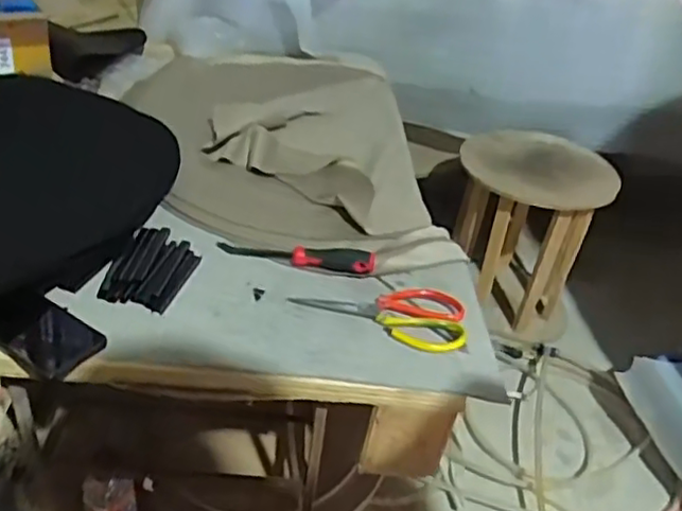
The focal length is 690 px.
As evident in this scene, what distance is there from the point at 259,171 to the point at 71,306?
37.2 centimetres

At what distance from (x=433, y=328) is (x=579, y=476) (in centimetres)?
64.2

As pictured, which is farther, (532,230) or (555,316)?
(532,230)

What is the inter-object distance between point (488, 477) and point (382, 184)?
21.39 inches

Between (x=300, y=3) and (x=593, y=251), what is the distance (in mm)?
862

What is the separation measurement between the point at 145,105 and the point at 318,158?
0.983ft

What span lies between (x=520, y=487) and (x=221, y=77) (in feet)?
3.173

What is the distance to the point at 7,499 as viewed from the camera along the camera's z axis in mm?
593

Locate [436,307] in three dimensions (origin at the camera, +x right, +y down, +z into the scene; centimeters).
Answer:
(11.1, 6.2, 81.5)

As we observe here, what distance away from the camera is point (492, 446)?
4.100ft

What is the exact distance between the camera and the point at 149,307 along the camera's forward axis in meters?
0.758

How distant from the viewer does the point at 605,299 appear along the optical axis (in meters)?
1.663

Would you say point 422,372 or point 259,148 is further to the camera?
point 259,148

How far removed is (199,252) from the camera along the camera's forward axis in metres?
0.855

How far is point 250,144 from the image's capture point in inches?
40.89

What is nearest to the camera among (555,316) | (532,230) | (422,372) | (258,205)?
(422,372)

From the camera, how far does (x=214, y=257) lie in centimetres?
85.9

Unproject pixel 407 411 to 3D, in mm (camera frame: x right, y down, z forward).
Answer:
(69, 164, 724)

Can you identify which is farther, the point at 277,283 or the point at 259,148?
the point at 259,148

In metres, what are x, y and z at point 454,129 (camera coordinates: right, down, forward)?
(0.264, -0.294, 1.627)

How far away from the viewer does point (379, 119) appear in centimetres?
126.7

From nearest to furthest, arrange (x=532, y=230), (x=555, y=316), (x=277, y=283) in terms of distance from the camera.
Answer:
1. (x=277, y=283)
2. (x=555, y=316)
3. (x=532, y=230)

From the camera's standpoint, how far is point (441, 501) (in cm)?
116.7
